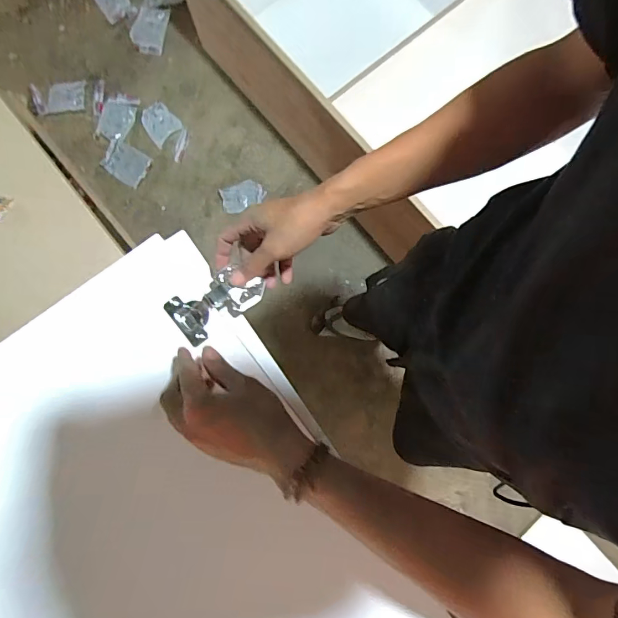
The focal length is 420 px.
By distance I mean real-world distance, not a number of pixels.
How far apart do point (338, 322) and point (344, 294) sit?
5.21 inches

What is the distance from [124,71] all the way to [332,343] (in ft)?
4.20

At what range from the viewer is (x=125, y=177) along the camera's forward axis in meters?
1.63

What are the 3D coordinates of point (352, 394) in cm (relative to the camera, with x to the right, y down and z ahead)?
(16.0, 30.9, 147.7)

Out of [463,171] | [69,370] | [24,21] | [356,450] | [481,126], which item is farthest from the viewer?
[24,21]

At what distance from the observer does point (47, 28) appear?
1819 millimetres

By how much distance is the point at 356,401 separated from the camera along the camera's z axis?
146.9cm

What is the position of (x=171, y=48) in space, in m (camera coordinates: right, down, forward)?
(-0.548, -1.044, 1.766)

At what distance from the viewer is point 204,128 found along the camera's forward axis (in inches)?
64.96

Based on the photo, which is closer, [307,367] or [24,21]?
[307,367]

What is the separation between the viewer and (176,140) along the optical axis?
5.290 ft

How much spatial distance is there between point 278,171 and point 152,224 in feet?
1.64

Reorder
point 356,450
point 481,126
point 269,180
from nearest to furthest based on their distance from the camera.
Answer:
point 481,126, point 356,450, point 269,180

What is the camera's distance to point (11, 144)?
56.6 cm

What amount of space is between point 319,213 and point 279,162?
1240 millimetres

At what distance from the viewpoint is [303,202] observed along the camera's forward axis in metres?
0.41

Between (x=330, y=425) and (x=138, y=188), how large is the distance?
3.597ft

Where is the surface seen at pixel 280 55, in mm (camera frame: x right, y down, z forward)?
(-73, -687, 1172)

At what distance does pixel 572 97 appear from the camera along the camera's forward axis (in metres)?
0.33

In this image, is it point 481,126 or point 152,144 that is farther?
point 152,144

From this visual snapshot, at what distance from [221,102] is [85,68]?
72.9cm

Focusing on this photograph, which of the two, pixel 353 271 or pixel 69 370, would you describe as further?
pixel 353 271

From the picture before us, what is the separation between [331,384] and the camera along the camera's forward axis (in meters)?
1.48
